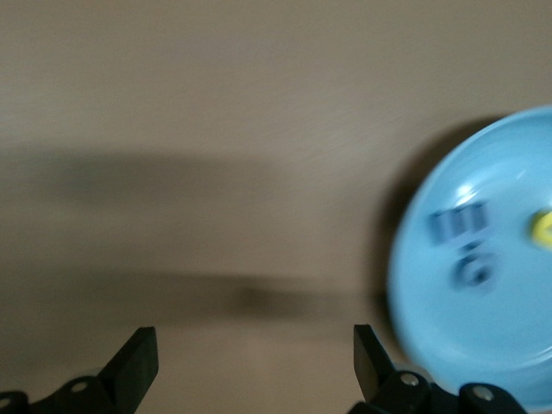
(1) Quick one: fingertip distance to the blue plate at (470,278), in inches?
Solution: 6.1 inches
